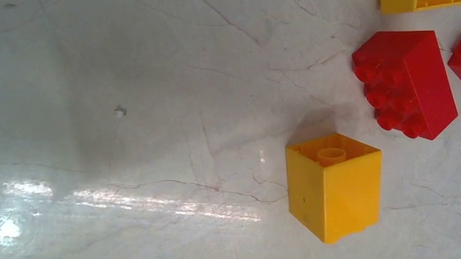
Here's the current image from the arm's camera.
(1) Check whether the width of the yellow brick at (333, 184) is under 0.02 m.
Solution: No.
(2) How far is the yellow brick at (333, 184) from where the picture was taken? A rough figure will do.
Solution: Approx. 14 cm.
